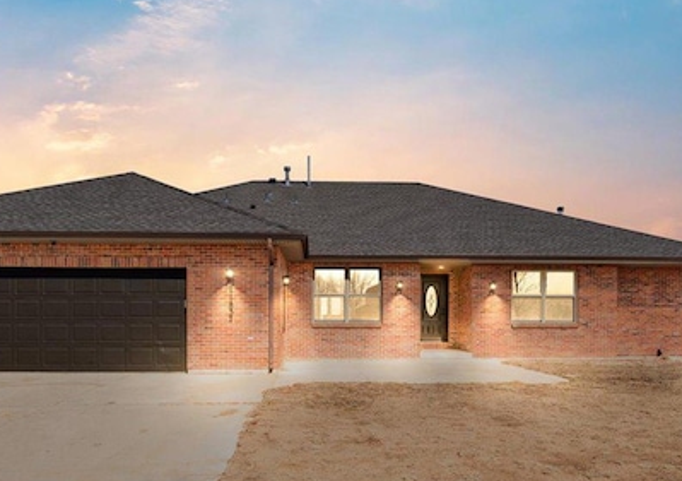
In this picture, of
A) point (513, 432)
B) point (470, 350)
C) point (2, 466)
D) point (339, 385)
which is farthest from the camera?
point (470, 350)

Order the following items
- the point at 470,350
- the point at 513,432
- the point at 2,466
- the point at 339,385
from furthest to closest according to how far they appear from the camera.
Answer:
the point at 470,350, the point at 339,385, the point at 513,432, the point at 2,466

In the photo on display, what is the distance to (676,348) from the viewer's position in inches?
685

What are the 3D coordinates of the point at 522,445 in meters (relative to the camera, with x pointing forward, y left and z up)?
(6.37, -2.05, -2.36)

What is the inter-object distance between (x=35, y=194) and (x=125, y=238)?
381 centimetres

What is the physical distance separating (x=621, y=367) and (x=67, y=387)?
13337mm

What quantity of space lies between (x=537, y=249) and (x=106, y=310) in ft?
39.4

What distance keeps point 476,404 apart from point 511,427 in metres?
1.59

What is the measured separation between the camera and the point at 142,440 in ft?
20.2

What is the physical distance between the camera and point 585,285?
1697 centimetres

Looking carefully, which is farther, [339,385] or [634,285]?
[634,285]

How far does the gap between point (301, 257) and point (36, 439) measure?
9.52 meters

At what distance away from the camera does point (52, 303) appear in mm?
12091

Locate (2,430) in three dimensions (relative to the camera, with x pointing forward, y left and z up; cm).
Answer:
(650, 442, -247)

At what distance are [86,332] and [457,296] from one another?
11.3m

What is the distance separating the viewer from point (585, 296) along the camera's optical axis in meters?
16.9

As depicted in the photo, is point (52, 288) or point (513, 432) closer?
point (513, 432)

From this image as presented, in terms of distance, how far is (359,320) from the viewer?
15734 millimetres

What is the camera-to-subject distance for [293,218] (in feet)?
59.7

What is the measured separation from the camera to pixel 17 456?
212 inches

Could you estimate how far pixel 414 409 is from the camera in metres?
8.42

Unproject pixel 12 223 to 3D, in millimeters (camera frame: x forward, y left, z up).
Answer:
(11714, 7430, 406)

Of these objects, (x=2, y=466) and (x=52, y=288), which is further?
(x=52, y=288)
